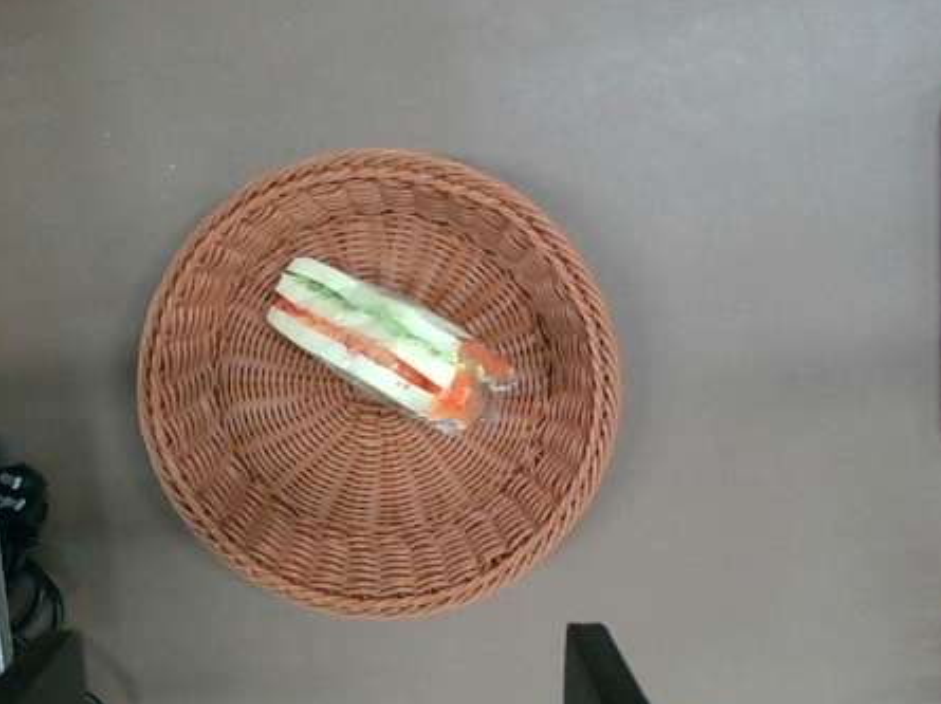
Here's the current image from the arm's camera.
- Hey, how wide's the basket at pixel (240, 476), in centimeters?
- Somewhere near 29.2 centimeters.
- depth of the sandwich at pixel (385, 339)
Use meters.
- It's 0.440 meters away.
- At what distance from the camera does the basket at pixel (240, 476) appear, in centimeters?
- The camera is 54.5 centimeters from the basket at pixel (240, 476).
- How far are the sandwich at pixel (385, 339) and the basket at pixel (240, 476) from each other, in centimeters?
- The distance is about 17.2 centimeters.
